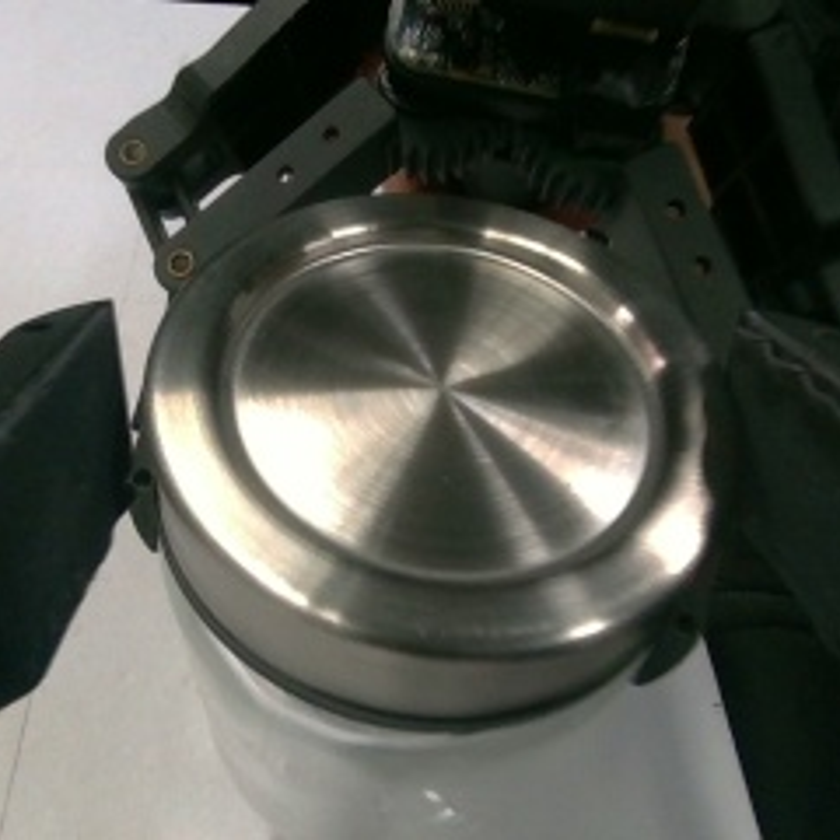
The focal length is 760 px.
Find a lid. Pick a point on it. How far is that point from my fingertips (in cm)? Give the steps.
Where the fingertips would meet: at (408, 387), depth ≈ 10.8 cm
Lid: at (428, 411), depth ≈ 8.9 cm
Ahead = object depth - fingertip depth = 8.9 - 10.8 = -1.9 cm
Right of the fingertips ≈ 0.2 cm
Down from the fingertips ≈ 0.4 cm
Distance = √(ahead² + right² + down²) = √((-1.9)² + 0.2² + 0.4²) = 2.0 cm
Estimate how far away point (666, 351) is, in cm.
9.5
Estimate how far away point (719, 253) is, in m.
0.12
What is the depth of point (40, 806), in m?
0.19
